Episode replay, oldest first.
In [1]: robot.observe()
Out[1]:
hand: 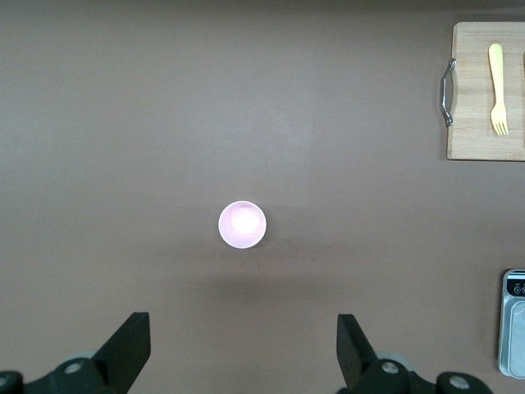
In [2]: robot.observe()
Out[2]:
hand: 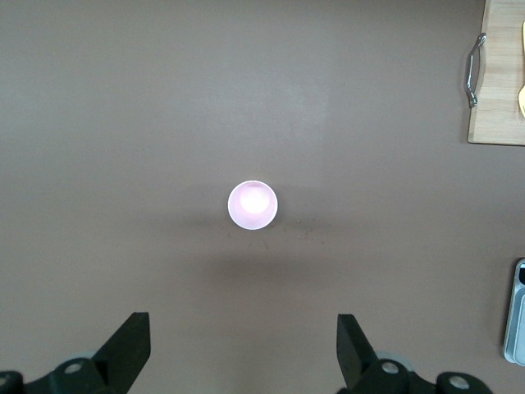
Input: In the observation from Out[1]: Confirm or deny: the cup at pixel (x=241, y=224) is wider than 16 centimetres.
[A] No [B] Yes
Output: [A]
